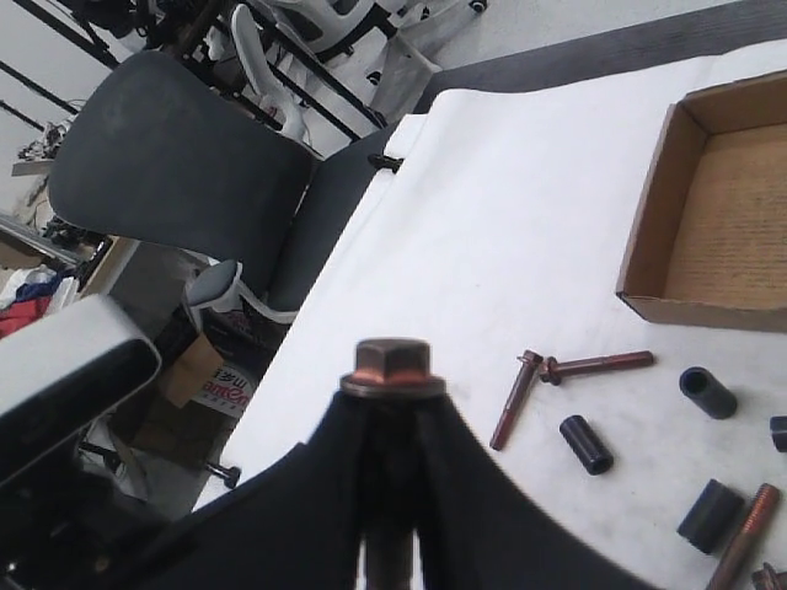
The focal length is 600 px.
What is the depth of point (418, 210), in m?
0.652
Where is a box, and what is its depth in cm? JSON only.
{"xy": [706, 251], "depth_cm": 38.7}
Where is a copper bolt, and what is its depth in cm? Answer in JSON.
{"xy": [531, 359], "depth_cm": 42.7}
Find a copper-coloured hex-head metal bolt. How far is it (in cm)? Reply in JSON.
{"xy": [391, 365], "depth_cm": 10.8}
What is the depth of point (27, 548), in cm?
16.4
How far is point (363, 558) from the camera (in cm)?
11.2
